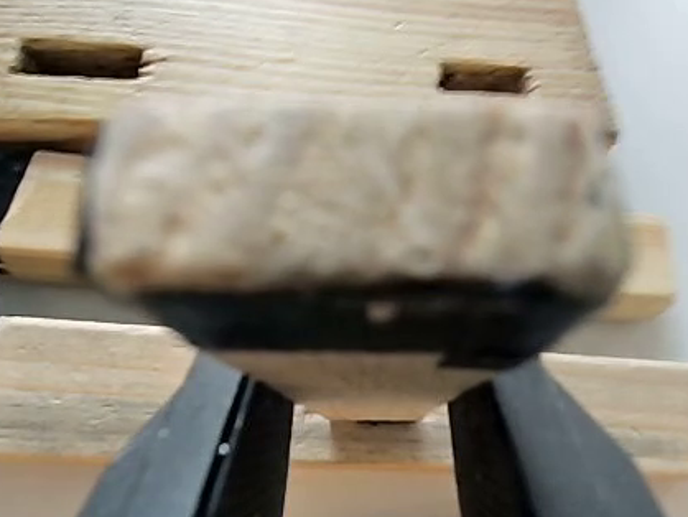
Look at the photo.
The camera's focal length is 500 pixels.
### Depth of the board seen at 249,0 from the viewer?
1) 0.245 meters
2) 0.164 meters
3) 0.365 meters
2) 0.164 meters

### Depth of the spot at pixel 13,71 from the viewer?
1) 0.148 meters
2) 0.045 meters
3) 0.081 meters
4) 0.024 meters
1) 0.148 meters

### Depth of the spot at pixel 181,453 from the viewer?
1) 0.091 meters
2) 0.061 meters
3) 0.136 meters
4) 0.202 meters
2) 0.061 meters

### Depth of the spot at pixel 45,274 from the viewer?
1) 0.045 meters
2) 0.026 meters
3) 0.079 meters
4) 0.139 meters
4) 0.139 meters

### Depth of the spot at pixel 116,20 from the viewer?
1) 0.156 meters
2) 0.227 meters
1) 0.156 meters

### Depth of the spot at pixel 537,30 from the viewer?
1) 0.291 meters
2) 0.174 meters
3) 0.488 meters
2) 0.174 meters

